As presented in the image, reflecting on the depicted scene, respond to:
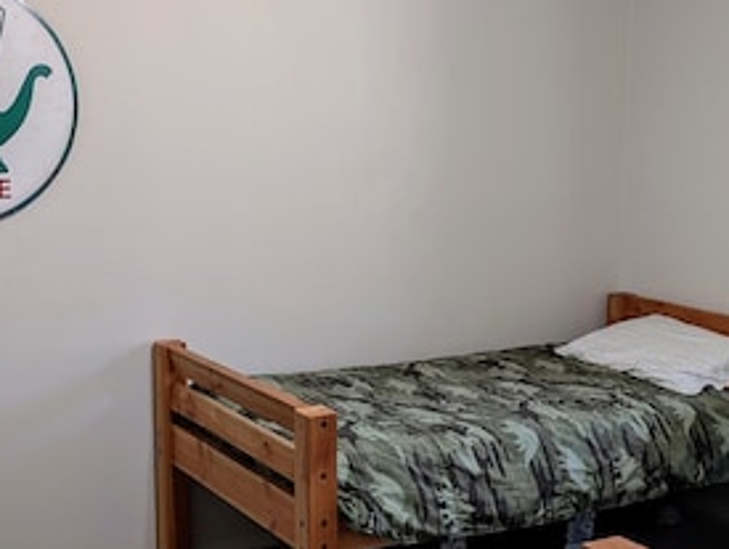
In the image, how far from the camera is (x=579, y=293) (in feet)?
15.3

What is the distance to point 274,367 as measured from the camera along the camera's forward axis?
3965 millimetres

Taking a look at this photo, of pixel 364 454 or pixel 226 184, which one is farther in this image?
pixel 226 184

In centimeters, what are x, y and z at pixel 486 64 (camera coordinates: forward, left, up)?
(429, -46, 80)

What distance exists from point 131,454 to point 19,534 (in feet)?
1.43

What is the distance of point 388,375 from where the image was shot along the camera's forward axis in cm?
398

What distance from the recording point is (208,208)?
3.77 metres

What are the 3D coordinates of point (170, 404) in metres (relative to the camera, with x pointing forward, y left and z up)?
(3.68, 0.64, -0.43)

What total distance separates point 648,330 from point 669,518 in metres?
0.69

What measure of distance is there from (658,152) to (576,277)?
60cm

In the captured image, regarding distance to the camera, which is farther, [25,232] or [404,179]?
[404,179]

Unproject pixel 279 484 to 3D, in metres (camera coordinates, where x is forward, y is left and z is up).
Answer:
(3.08, 0.24, -0.58)

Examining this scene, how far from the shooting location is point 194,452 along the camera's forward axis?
140 inches

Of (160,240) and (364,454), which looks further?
(160,240)

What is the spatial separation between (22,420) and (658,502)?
2.21m

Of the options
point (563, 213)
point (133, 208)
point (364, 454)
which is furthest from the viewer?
point (563, 213)

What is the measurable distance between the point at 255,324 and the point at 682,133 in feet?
6.00

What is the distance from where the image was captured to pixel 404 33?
4100 mm

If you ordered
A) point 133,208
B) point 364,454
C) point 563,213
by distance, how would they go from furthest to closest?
point 563,213
point 133,208
point 364,454

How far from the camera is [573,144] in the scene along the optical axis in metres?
4.54

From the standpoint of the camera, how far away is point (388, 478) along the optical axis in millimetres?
3035

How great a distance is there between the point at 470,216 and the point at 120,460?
1.62 meters

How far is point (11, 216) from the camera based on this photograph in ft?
11.3
